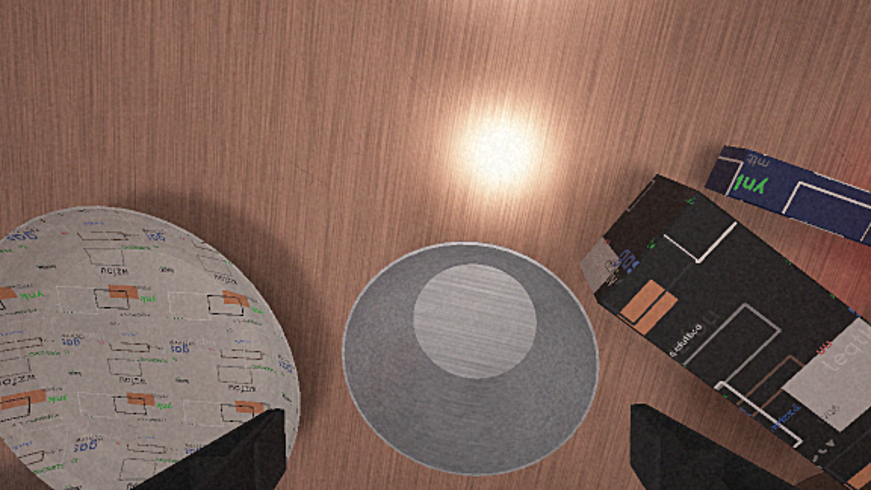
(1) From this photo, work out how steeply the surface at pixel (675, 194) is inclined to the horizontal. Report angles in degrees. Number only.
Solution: 90
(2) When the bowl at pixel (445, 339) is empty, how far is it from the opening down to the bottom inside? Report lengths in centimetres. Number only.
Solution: 3.6
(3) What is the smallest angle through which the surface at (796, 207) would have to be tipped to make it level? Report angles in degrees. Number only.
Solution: 1
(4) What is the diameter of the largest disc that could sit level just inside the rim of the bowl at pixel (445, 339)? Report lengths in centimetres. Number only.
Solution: 9.3
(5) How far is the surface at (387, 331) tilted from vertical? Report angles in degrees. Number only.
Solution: 33
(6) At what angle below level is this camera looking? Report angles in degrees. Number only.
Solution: 72
